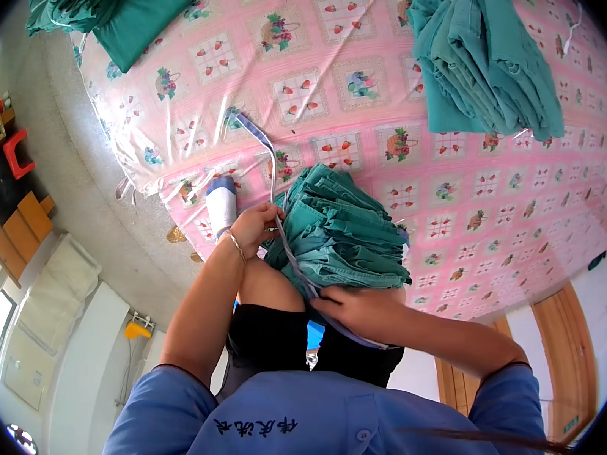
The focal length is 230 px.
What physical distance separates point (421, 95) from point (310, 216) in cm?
37.5

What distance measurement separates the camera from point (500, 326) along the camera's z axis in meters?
1.812

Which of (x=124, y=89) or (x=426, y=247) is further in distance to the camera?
(x=426, y=247)

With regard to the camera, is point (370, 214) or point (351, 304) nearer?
point (351, 304)

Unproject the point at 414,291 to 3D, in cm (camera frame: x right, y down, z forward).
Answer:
(48.5, 28.3, 91.3)

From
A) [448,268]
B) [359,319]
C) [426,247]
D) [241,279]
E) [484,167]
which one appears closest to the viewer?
[359,319]

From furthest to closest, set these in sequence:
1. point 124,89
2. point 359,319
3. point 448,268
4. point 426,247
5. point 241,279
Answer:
1. point 448,268
2. point 426,247
3. point 124,89
4. point 241,279
5. point 359,319

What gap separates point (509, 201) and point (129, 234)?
1960 millimetres

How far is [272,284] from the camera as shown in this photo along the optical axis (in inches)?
13.58

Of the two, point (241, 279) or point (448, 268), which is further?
point (448, 268)

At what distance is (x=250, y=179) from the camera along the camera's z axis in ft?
1.957

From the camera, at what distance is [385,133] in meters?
0.482

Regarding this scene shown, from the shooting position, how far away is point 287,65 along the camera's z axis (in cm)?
39.4

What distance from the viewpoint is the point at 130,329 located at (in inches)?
84.55

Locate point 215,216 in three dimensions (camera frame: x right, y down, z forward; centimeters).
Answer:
(-25.2, -3.1, 63.1)

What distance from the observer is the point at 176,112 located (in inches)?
18.20

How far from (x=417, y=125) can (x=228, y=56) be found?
1.495 ft

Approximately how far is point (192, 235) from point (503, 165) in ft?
3.452

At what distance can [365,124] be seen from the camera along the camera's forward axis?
47.3 centimetres

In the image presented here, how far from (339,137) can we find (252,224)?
290 mm

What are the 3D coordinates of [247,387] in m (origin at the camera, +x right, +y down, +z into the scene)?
(-0.054, 0.159, 0.186)

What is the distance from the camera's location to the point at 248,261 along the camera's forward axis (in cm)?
38.5

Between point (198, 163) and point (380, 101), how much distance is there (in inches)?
18.67
